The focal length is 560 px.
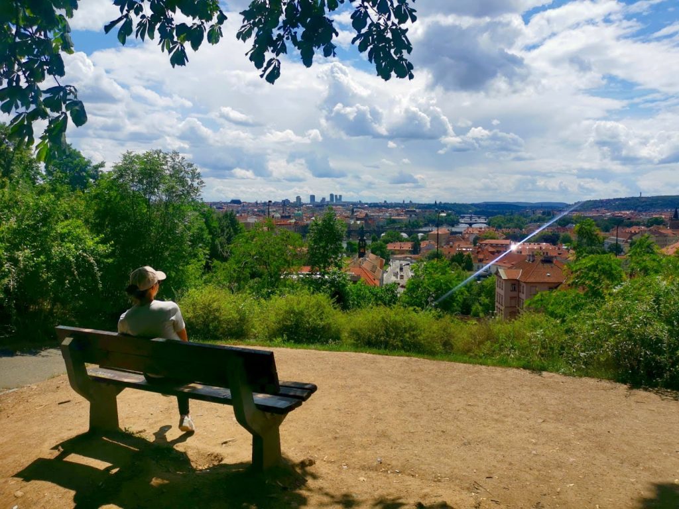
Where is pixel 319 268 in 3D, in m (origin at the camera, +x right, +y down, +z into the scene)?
(-0.87, 0.61, 24.33)

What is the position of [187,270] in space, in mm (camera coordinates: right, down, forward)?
(-3586, 383, 13297)

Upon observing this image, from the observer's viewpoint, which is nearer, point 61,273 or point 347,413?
point 347,413

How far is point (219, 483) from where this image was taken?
351 cm

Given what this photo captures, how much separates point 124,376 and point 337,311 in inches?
308

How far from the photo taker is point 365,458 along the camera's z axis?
169 inches

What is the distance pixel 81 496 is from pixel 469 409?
12.2ft

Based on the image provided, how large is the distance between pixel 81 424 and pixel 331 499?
8.30 feet

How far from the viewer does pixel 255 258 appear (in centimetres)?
2355

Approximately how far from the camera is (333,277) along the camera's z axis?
2175 centimetres

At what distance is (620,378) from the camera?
711 cm

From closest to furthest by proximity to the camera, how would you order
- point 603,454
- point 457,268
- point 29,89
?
point 29,89 < point 603,454 < point 457,268

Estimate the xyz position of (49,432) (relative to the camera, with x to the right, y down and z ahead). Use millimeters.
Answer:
(-2366, 1452, 4602)

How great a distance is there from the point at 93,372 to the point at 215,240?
3435cm

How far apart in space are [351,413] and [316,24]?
3.51 m

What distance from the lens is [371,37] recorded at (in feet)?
14.7

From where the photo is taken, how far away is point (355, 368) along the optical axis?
757 centimetres

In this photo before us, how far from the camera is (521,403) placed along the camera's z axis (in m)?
6.02

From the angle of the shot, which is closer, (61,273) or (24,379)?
(24,379)

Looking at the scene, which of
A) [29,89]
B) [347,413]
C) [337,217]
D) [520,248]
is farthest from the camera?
[520,248]

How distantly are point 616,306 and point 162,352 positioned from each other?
693cm

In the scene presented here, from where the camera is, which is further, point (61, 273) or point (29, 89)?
point (61, 273)

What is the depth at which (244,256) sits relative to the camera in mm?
23656
